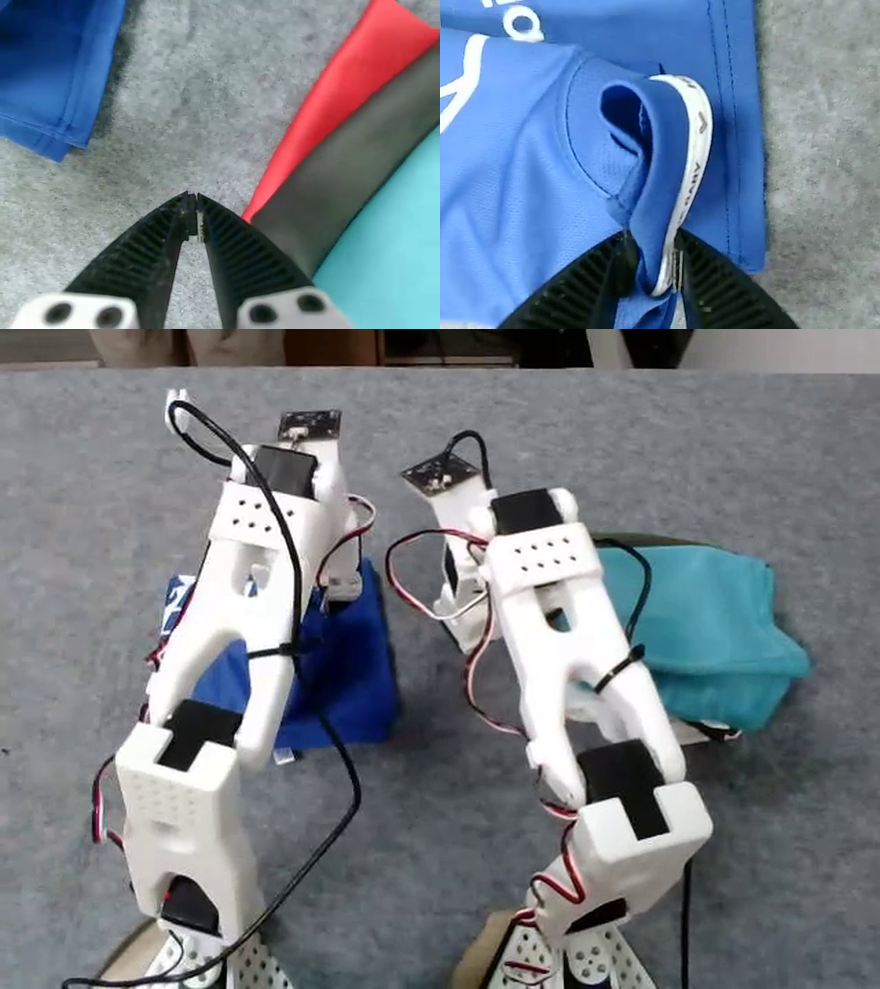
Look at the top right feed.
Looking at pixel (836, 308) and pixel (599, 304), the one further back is pixel (836, 308).
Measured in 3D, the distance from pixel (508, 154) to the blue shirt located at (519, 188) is 1.4 centimeters.
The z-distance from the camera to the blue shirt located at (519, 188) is 15.9 centimeters.
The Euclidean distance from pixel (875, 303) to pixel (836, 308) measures 2.2 centimeters.
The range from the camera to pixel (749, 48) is 17.8 centimeters.
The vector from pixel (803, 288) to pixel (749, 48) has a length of 13.2 centimeters.
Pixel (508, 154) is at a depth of 16.2 centimeters.
